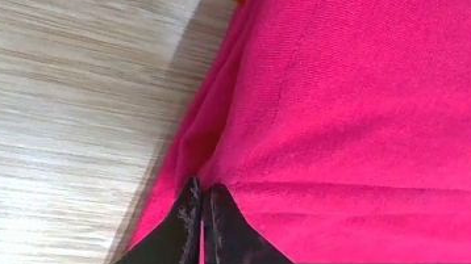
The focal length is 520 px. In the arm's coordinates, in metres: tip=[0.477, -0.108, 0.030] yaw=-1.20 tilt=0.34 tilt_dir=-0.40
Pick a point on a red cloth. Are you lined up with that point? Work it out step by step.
Red cloth: pixel (416, 97)
Spot straight below the gripper: (200, 176)
Gap right in the image: about 0.069 m
Gap up in the image: about 0.017 m
Image right, in the arm's axes = (cos(yaw), sin(yaw)) = (cos(-1.20), sin(-1.20)) = (0.362, -0.932)
Image up, in the arm's axes = (-sin(yaw), cos(yaw)) = (0.932, 0.362)
Move = gap right * image right + gap up * image up = 0.069 * (0.362, -0.932) + 0.017 * (0.932, 0.362) = (0.041, -0.058) m
New position = tip + move = (0.477, -0.108) + (0.041, -0.058) = (0.518, -0.166) m
Distance to move = sqrt(0.041^2 + (-0.058)^2) = 0.071 m
Lined up (within 0.02 m)? 0.071 >= 0.02, so no
